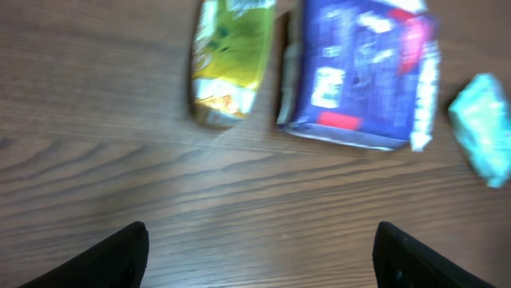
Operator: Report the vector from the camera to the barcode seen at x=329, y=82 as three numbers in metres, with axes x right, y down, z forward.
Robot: (0.061, -0.051, 0.216)
